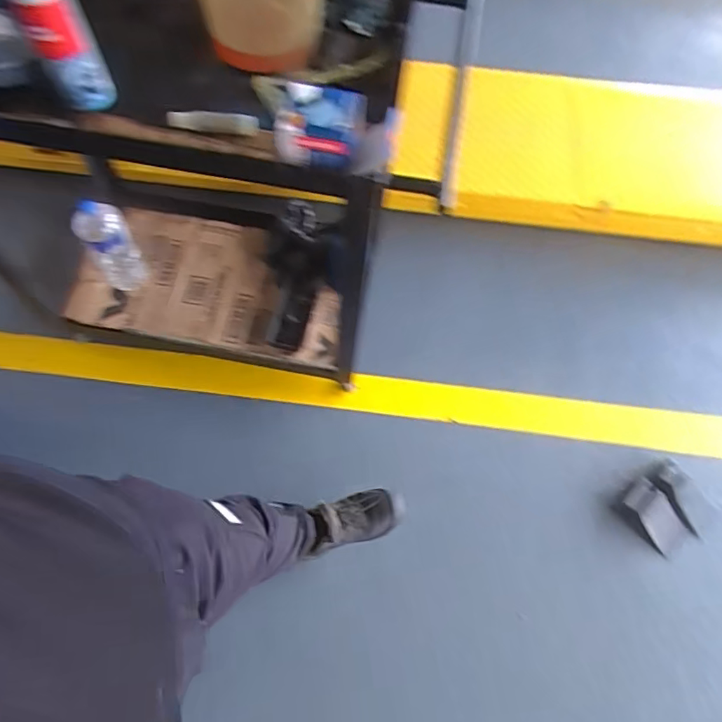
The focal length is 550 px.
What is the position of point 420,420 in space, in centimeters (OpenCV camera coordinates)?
(15.3, 15.4, 145.5)

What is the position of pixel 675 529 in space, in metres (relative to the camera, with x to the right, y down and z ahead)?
(0.753, 0.404, 1.378)

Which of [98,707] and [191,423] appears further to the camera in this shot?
[191,423]

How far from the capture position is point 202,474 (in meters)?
1.44

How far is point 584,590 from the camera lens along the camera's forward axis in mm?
1353

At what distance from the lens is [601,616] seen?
1331mm

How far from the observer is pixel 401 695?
50.25 inches

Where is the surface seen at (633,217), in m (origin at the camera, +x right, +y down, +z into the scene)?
(0.798, -0.425, 1.652)

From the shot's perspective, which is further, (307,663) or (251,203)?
(251,203)

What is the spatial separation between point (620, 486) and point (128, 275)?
4.493ft

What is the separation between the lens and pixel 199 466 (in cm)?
145.1

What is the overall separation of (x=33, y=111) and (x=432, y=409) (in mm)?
1085

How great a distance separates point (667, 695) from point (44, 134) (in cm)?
160.1

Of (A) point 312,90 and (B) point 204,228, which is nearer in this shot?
(A) point 312,90

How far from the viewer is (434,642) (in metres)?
1.32

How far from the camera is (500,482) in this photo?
1430mm

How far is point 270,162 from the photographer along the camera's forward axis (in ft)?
2.27

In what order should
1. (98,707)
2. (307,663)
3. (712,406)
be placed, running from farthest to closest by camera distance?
(712,406), (307,663), (98,707)

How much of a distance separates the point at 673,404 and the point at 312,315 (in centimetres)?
111.9

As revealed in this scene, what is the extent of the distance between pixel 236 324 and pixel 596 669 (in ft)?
3.85

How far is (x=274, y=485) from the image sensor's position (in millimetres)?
1439

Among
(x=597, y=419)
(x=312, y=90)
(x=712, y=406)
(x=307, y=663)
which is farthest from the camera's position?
(x=712, y=406)

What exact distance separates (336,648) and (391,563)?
0.764 feet
